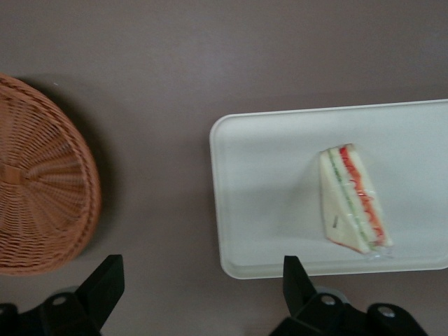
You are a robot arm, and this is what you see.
The left-right offset of the basket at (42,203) with respect to the end effector is 26.8 centimeters to the left.
The side-to-side move that centers the gripper on the sandwich is 17.5 centimeters to the right.
The fingertips would draw even with the sandwich after a forward move of 17.7 centimeters.
The axial distance from the jaws to the basket is 24.9 centimeters.
